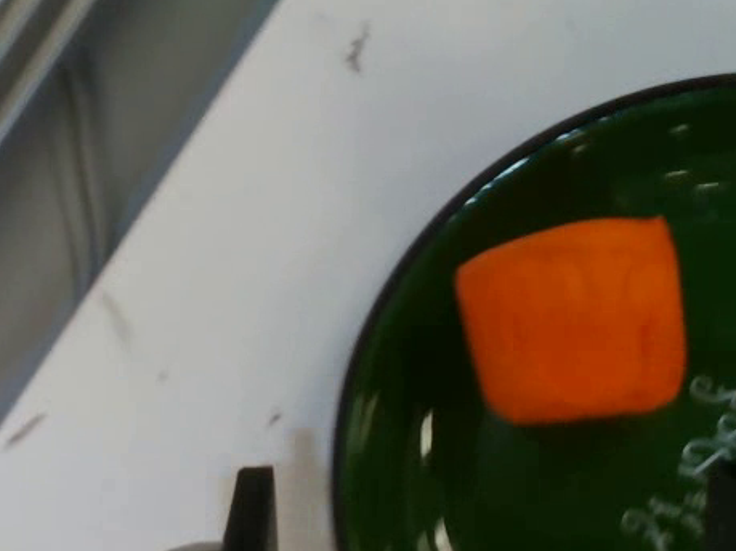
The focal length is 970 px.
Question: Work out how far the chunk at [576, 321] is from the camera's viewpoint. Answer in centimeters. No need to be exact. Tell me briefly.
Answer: Relative to the camera, the chunk at [576, 321] sits at a depth of 25 centimeters.

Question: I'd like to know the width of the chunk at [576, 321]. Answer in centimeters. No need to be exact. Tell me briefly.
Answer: The true width of the chunk at [576, 321] is 6 centimeters.

